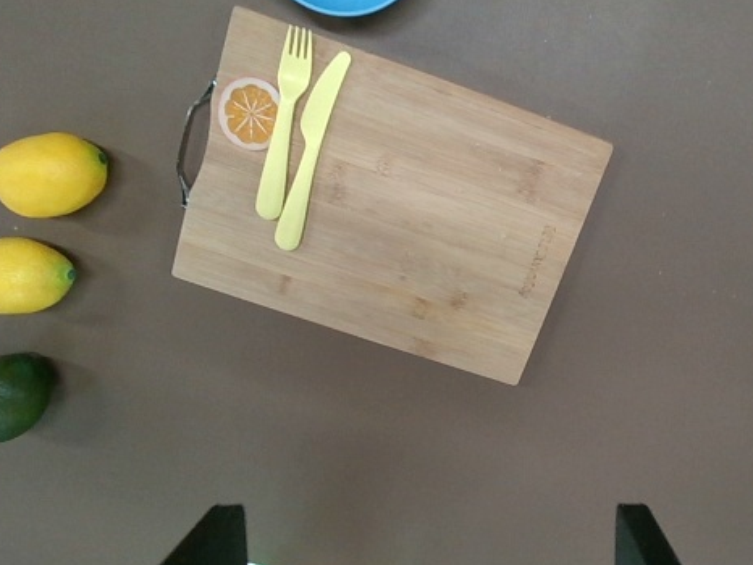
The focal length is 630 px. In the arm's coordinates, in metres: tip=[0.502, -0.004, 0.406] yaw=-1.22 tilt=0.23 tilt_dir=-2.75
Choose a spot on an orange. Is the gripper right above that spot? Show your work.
Orange: at (249, 100)
Where the gripper would land: (455, 211)
Error right in the image ≈ -0.165 m
Error up in the image ≈ 0.096 m
Image right, in the arm's axes = (cos(yaw), sin(yaw)) = (cos(-1.22), sin(-1.22)) = (0.344, -0.939)
Image up, in the arm's axes = (-sin(yaw), cos(yaw)) = (0.939, 0.344)
Move = error right · image right + error up · image up = -0.165 · (0.344, -0.939) + 0.096 · (0.939, 0.344) = (0.033, 0.188) m
New position = tip + move = (0.502, -0.004) + (0.033, 0.188) = (0.535, 0.184) m
Length of the move = √(0.033² + 0.188²) = 0.191 m
Lined up (within 0.02 m)? 0.191 ≥ 0.02, so no
